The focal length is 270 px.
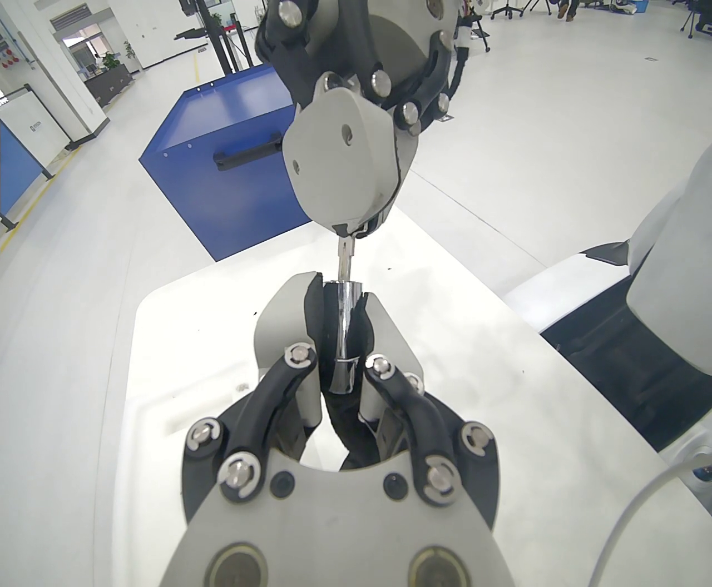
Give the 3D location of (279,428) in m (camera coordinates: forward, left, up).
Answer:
(0.076, 0.018, -0.037)

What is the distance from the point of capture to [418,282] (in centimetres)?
44.6

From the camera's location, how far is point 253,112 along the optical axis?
1.855 feet

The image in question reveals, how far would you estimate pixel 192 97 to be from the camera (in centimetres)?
84.2

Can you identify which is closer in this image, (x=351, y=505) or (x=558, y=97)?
(x=351, y=505)

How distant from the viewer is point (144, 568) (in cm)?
24.3

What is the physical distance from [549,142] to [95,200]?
4073 mm

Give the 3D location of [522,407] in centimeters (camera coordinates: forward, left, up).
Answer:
(29.9, -21.1, -12.7)

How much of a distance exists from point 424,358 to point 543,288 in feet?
1.741

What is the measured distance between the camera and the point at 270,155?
0.521 m

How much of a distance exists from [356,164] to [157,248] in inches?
85.60

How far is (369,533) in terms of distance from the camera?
0.049 metres

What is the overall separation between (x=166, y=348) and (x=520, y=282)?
1.304 metres

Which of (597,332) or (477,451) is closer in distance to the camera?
(477,451)

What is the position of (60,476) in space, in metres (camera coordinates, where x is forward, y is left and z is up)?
(0.962, 1.145, -0.726)

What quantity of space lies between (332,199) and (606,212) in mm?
1881

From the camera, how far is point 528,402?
0.989 feet

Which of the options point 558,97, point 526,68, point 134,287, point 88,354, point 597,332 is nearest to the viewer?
point 597,332

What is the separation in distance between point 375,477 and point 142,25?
26.489 ft

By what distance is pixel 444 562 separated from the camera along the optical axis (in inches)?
1.78

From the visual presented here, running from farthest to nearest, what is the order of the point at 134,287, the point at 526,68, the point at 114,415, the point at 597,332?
1. the point at 526,68
2. the point at 134,287
3. the point at 114,415
4. the point at 597,332

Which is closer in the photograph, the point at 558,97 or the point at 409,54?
the point at 409,54

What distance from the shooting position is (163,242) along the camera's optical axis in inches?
72.49
